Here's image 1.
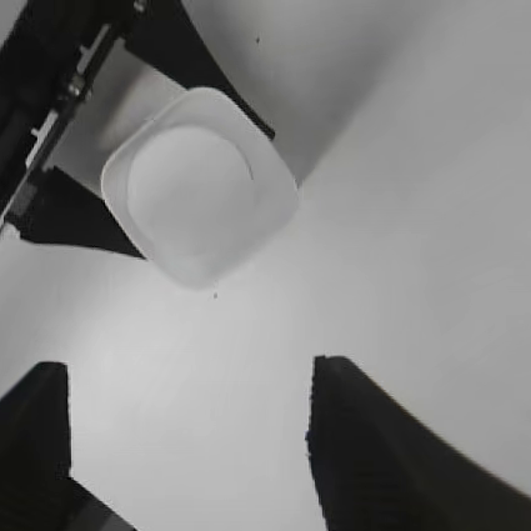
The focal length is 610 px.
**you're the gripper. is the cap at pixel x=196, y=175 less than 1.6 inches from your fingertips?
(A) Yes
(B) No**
(B)

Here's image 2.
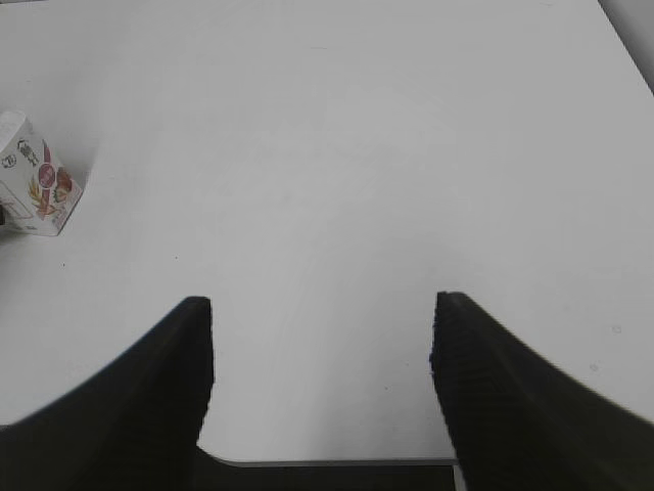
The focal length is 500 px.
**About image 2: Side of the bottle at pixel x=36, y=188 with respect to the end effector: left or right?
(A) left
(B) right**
(A)

